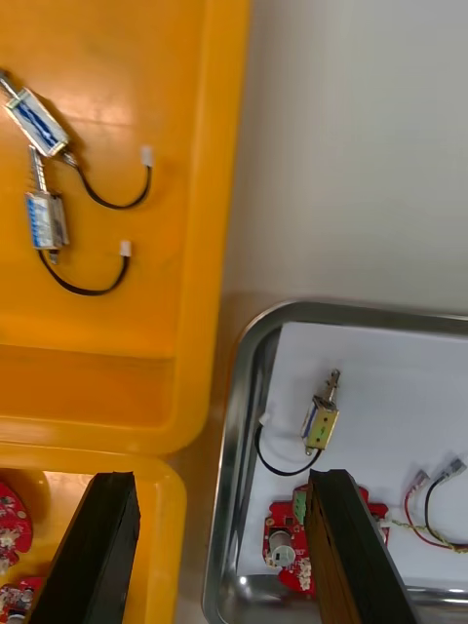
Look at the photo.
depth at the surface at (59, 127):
18.8 cm
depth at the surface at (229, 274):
22.7 cm
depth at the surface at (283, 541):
26.7 cm
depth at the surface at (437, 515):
28.1 cm
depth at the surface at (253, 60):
19.8 cm
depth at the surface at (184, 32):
19.1 cm
